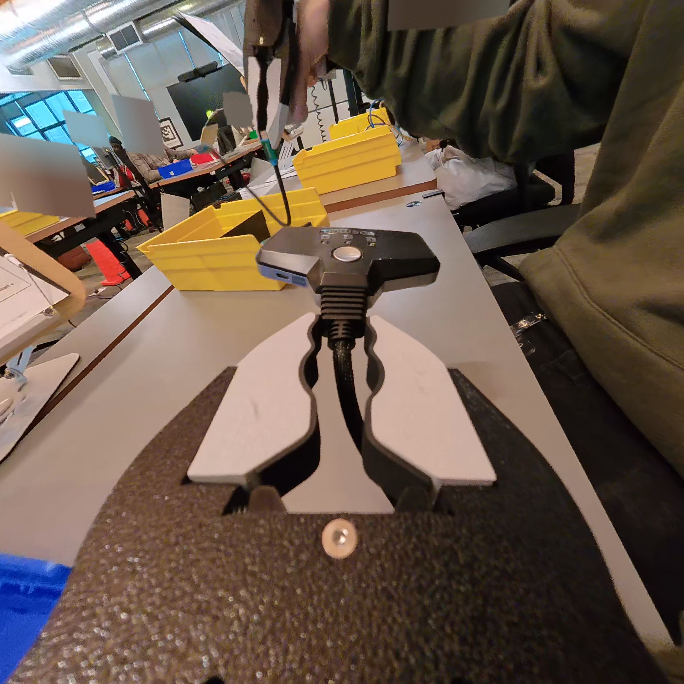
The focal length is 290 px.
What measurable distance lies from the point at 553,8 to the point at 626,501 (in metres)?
0.450

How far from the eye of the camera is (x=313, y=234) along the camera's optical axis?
0.522 feet

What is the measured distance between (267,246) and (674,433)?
277 millimetres

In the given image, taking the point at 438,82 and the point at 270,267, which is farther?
the point at 438,82

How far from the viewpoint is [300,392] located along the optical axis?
8.4 centimetres

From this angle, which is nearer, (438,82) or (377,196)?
(438,82)

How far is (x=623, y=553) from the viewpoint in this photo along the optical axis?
0.508ft

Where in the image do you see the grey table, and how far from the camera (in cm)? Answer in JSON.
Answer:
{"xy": [155, 377], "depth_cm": 38.4}

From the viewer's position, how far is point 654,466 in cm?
20.2

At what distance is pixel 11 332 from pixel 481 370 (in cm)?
52.5

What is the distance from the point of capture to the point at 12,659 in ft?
0.609

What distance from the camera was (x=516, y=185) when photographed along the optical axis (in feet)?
3.560

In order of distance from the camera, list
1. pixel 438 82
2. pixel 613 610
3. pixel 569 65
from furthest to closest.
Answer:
pixel 438 82
pixel 569 65
pixel 613 610

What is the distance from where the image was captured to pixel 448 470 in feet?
0.210

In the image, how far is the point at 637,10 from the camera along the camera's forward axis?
9.53 inches

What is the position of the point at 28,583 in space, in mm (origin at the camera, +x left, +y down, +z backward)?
(149, 115, -137)

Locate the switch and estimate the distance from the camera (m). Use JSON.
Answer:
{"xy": [348, 255], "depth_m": 0.147}

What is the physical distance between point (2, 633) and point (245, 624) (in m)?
0.317

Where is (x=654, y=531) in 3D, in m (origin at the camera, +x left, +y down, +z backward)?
(-0.198, 0.120, -0.181)
